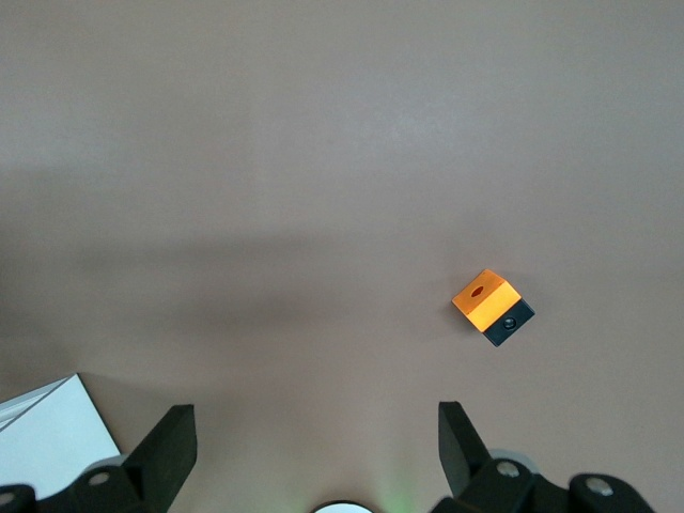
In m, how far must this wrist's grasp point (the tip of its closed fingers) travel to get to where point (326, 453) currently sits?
0.578

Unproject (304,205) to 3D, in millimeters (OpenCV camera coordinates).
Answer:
(-58, -75, 592)

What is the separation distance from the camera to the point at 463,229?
0.602m

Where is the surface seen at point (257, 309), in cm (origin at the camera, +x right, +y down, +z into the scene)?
(-13.2, 7.7, 62.4)

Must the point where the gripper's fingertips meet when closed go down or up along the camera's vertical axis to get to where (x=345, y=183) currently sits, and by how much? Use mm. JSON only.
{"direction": "up", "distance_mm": 166}

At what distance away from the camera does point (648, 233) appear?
60.7 cm

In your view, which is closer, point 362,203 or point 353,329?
point 362,203

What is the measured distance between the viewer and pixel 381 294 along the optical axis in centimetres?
62.2

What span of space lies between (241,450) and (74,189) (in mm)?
474

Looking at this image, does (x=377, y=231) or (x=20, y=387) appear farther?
(x=20, y=387)

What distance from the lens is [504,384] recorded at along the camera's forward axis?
2.152ft

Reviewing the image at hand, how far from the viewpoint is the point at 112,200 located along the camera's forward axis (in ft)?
1.925

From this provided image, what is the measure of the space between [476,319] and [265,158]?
0.362 metres

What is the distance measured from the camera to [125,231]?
59.6cm

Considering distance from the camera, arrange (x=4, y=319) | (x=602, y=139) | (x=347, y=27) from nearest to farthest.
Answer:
1. (x=347, y=27)
2. (x=602, y=139)
3. (x=4, y=319)

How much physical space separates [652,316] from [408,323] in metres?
0.380

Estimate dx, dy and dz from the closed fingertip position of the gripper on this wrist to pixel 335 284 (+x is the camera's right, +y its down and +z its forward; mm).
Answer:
(-3, -20, 454)

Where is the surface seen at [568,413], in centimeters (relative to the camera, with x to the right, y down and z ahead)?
(36.4, 25.3, 66.8)

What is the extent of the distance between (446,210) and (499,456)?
51.3 centimetres

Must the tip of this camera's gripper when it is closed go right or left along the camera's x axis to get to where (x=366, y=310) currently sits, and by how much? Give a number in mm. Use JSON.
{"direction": "right", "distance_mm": 43}

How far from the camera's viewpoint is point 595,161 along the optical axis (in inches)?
23.01

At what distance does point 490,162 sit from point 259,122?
328 millimetres

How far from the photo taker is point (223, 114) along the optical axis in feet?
1.853

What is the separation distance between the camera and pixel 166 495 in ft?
0.399

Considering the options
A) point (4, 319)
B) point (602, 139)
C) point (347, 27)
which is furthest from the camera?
point (4, 319)

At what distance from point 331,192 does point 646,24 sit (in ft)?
1.561

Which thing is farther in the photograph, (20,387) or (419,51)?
(20,387)
